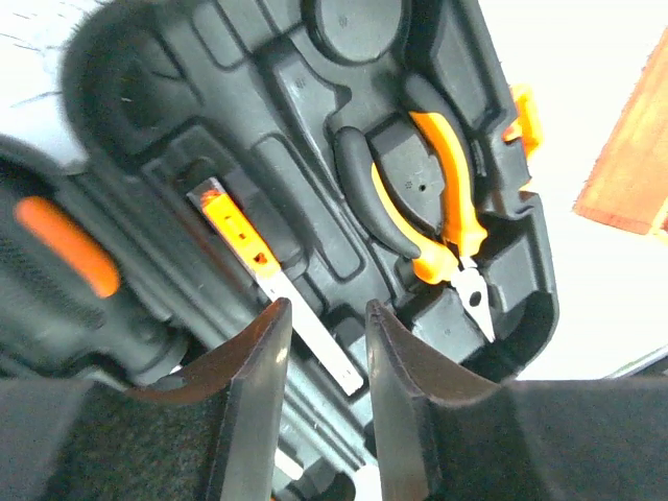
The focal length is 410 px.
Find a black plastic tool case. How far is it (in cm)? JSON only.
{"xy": [186, 91], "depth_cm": 14.7}
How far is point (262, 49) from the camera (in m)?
0.150
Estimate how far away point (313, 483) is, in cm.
23.1
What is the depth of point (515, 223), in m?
0.211
